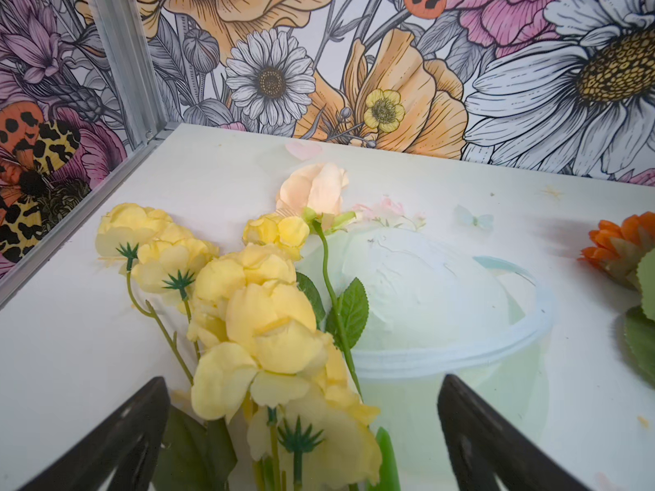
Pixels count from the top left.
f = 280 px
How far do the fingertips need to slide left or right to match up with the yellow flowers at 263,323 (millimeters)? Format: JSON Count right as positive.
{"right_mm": -17}
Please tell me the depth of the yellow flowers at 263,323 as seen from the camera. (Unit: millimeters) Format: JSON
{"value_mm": 105}
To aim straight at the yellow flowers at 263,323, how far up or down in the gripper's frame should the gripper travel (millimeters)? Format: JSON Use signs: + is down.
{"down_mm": -14}
